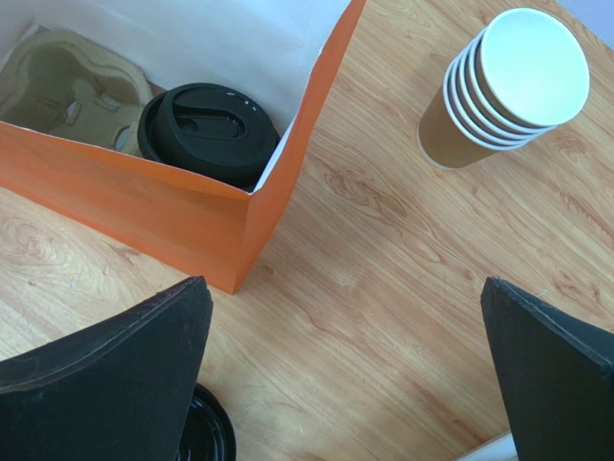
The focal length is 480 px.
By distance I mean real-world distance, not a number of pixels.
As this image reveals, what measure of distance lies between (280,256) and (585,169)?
33.6cm

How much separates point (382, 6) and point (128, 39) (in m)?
0.267

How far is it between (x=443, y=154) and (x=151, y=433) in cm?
36.3

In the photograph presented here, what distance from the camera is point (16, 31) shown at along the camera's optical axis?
1.137 ft

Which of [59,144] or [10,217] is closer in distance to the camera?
[59,144]

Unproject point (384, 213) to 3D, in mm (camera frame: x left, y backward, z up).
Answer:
(-72, -433, 16)

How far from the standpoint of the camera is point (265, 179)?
5.62 inches

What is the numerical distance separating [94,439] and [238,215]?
83 millimetres

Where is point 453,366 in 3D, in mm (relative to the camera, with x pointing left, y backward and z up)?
(-130, -413, -121)

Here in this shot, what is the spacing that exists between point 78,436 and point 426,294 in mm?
371

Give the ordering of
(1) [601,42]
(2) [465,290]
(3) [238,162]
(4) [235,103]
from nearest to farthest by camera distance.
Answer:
1. (3) [238,162]
2. (4) [235,103]
3. (2) [465,290]
4. (1) [601,42]

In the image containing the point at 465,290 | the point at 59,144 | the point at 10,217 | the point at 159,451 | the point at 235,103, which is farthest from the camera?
the point at 465,290

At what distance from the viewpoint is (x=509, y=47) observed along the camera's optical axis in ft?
1.050

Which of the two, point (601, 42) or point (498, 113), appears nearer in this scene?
point (498, 113)

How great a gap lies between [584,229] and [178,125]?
40.5 cm

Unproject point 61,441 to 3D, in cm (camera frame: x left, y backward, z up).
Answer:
(3.8, -7.7, -3.3)

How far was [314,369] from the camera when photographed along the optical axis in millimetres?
393

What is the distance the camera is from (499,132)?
33.6 cm

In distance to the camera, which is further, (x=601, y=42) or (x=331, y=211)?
(x=601, y=42)

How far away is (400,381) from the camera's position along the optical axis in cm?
40.2

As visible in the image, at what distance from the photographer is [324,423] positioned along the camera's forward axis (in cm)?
38.5

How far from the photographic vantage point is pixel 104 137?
0.395 metres

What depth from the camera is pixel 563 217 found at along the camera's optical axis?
18.27 inches
